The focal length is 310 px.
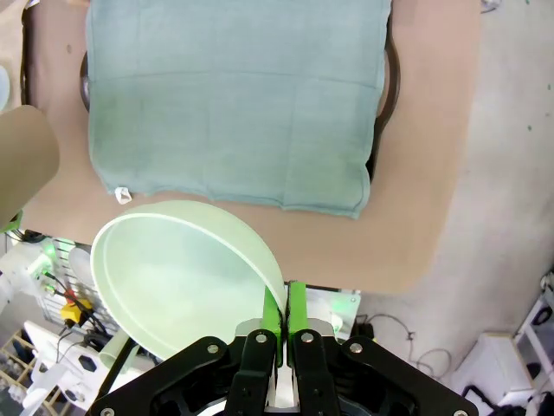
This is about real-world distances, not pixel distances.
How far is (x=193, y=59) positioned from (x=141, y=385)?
379mm

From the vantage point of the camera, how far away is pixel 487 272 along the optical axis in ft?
4.635

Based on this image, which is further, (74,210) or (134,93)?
(74,210)

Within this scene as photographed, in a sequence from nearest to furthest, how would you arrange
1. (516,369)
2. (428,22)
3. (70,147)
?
(428,22) → (70,147) → (516,369)

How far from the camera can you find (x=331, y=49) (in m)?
0.333

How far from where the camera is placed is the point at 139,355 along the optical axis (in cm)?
84.3

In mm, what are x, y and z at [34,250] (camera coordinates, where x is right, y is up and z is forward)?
(-711, -107, 714)

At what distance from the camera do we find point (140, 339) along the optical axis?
0.172 m

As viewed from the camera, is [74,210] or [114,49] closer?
[114,49]

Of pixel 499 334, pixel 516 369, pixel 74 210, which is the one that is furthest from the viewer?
pixel 499 334

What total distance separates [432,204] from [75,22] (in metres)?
0.600

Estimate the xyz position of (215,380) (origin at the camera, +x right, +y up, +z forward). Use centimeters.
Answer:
(-2.1, -5.6, 9.4)

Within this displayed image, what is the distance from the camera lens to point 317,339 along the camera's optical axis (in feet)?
0.336

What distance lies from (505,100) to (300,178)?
1.249 metres

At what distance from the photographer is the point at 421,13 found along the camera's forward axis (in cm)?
29.7

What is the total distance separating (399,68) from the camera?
1.006 feet

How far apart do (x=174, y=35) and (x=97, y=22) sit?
5.24 inches

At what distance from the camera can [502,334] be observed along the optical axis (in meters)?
1.566

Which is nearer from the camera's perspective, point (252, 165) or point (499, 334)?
point (252, 165)

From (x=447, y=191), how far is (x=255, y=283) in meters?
0.337

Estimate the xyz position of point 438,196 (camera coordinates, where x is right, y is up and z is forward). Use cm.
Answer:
(21.9, 2.3, 39.3)

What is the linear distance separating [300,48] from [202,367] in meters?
0.352

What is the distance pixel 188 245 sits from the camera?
16.5 centimetres
